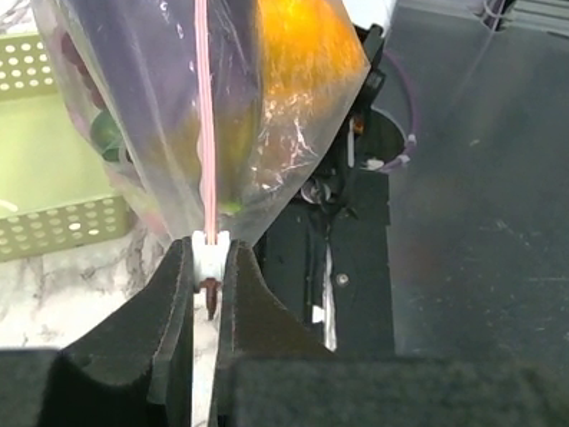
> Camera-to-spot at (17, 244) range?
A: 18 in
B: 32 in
A
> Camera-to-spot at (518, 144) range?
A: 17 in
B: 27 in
B
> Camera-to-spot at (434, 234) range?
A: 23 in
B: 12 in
A
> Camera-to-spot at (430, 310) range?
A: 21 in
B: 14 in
A
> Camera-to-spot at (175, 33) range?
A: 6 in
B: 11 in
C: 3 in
A
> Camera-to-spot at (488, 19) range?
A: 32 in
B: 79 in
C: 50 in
A
